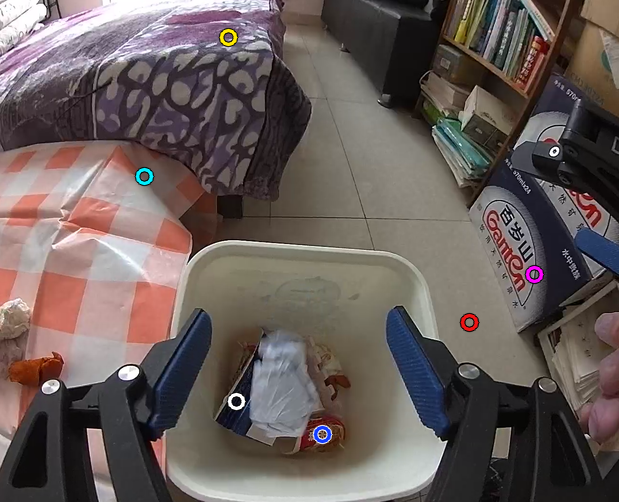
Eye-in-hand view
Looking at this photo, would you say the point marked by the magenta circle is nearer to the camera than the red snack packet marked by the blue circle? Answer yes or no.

no

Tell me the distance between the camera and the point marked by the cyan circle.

about 379 millimeters

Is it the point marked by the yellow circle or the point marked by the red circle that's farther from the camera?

the point marked by the red circle

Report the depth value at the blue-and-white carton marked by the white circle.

about 342 millimeters

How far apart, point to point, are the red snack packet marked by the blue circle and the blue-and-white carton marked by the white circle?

about 127 millimeters

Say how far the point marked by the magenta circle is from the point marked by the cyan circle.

about 754 millimeters

